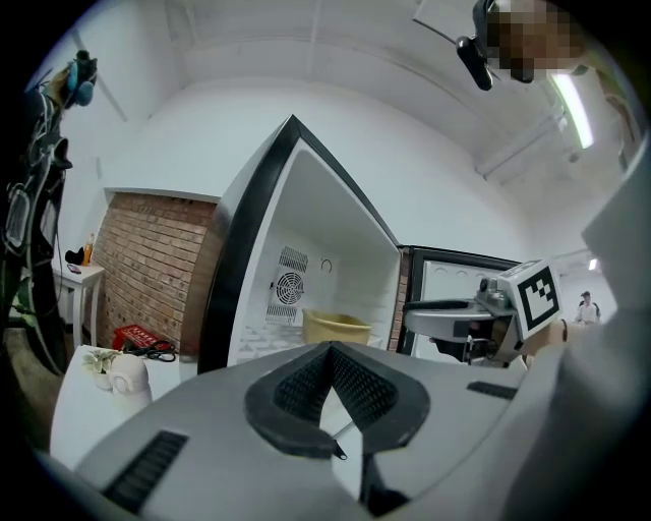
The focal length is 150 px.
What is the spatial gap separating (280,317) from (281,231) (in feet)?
0.701

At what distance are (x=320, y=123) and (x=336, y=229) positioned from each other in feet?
3.752

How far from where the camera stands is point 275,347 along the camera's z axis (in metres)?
0.185

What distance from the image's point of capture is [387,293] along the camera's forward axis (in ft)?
1.289

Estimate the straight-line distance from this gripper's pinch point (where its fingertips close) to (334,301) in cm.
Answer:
38.8

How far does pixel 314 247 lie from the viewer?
1.453 ft

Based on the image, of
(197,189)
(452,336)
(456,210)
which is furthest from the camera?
(456,210)

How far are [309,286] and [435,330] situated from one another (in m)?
0.334

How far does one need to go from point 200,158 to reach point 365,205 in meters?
1.193

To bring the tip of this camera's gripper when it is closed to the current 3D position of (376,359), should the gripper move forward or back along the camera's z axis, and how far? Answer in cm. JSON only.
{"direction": "back", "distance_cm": 3.3}

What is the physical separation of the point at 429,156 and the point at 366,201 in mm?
1496

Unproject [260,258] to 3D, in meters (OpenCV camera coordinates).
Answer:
(-0.146, -0.005, 0.325)

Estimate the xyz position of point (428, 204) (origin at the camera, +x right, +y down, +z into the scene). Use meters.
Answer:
(0.748, -0.422, 0.969)

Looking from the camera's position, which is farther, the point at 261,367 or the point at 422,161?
the point at 422,161

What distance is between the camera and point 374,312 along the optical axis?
398 millimetres

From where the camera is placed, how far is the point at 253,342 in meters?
0.183

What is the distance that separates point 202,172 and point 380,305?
119.4cm

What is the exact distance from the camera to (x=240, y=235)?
10.2 centimetres

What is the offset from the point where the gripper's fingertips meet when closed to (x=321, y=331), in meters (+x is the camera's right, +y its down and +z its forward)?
(-0.015, 0.046, 0.097)

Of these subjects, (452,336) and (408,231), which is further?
(408,231)

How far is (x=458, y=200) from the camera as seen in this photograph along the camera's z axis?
1.059 meters

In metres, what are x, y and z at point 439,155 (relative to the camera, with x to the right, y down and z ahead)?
(1.121, -1.056, 1.136)

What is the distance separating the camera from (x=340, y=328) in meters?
0.206

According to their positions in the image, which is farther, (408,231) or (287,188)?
(408,231)

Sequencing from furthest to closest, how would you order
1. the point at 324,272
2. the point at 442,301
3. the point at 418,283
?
the point at 324,272 > the point at 418,283 > the point at 442,301

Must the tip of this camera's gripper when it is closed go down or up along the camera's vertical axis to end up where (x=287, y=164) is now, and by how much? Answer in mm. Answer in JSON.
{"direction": "up", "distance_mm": 146}

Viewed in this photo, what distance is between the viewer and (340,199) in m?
0.227
